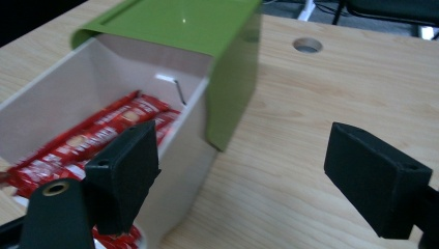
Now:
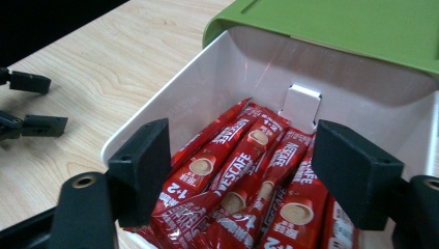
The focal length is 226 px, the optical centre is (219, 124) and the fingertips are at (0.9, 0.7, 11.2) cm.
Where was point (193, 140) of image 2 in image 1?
[77, 124]
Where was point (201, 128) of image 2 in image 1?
[88, 115]
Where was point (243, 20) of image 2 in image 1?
[102, 29]
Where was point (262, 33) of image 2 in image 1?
[118, 38]
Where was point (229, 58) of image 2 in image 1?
[104, 59]
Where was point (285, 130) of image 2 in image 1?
[163, 111]
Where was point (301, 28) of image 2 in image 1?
[141, 33]
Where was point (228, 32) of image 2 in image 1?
[95, 38]
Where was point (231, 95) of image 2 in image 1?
[119, 89]
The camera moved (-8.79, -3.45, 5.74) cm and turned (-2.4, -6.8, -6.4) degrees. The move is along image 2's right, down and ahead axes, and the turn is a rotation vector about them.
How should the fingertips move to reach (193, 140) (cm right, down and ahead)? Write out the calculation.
Same point in image 1: (77, 124)
Lens distortion: small
Corrected for the turn = (77, 124) rotated by (2.4, 6.8, 6.4) degrees = (113, 101)
Parallax in x = 113 − 193 = -80 px
Pixels from centre = 113 − 219 = -106 px
Depth = (focal length × move right − pixels from centre × move ahead) ÷ parallax = (226 × (-8.79) − (-106) × 5.74) ÷ (-80) = (-1986.54 − (-608.44)) ÷ (-80) = -1378.1 ÷ (-80) = 17.2 cm
Right of the camera = (x − centre x) × depth ÷ focal length = (193 − 219) × 17.2 ÷ 226 = -2.0 cm
Down from the camera = (y − centre y) × depth ÷ focal length = (140 − 124) × 17.2 ÷ 226 = 1.2 cm
Offset = (right, down, depth) − fingertips = (-2.0, 1.2, 17.2) − (0.9, 0.7, 11.2) = (-2.9, 0.5, 6.0) cm
Would the fingertips close on that exact spot? no
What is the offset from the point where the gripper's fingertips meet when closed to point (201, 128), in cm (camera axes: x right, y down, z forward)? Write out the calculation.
Same point in image 1: (88, 115)
Lens distortion: small
Corrected for the turn = (88, 115) rotated by (2.4, 6.8, 6.4) degrees = (123, 94)
Parallax in x = 123 − 201 = -78 px
Pixels from centre = 123 − 219 = -96 px
Depth = (focal length × move right − pixels from centre × move ahead) ÷ parallax = (226 × (-8.79) − (-96) × 5.74) ÷ (-78) = (-1986.54 − (-551.04)) ÷ (-78) = -1435.5 ÷ (-78) = 18.4 cm
Right of the camera = (x − centre x) × depth ÷ focal length = (201 − 219) × 18.4 ÷ 226 = -1.5 cm
Down from the camera = (y − centre y) × depth ÷ focal length = (128 − 124) × 18.4 ÷ 226 = 0.3 cm
Offset = (right, down, depth) − fingertips = (-1.5, 0.3, 18.4) − (0.9, 0.7, 11.2) = (-2.4, -0.4, 7.2) cm
Would the fingertips close on that exact spot? no
